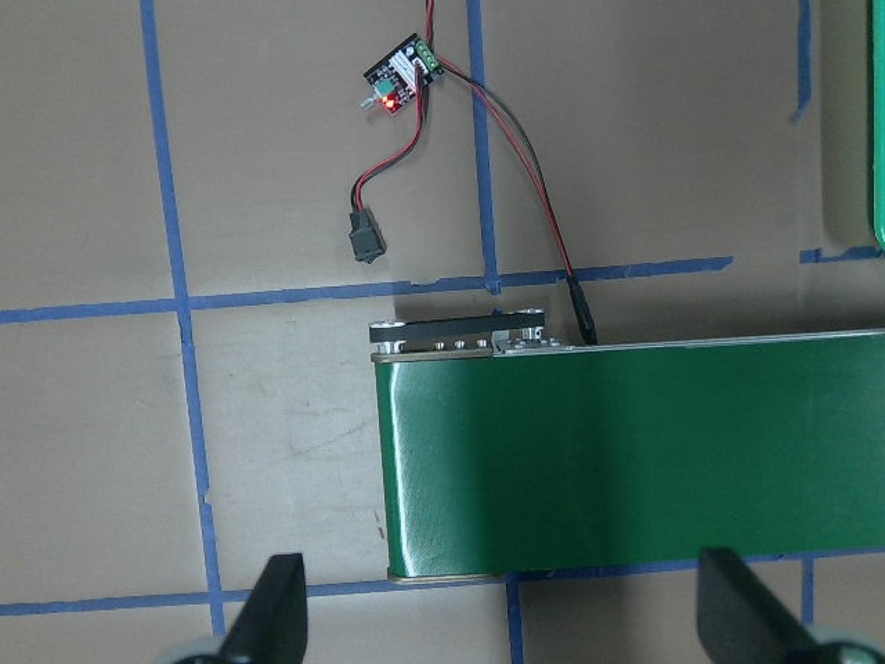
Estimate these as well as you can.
**Question:** Quick question, how long is the circuit board at (392, 76)? Answer in a sentence.
**Answer:** At its longest, the circuit board at (392, 76) measures roughly 0.051 meters.

**Question:** What does the circuit board at (392, 76) measure across? Answer in a sentence.
**Answer:** From the image, the width of the circuit board at (392, 76) is estimated at 0.033 meters.

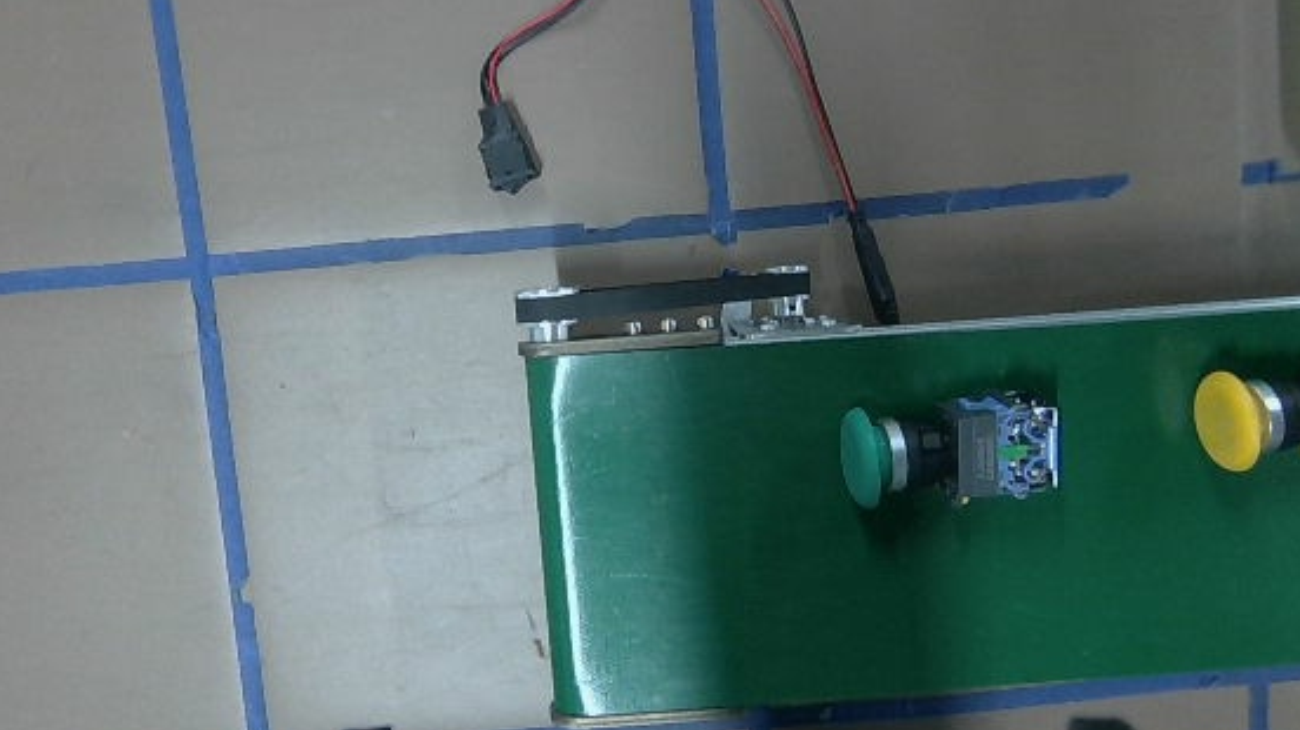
**Question:** What does the yellow button at (1230, 415) measure across? Answer in a sentence.
**Answer:** From the image, the width of the yellow button at (1230, 415) is estimated at 0.027 meters.

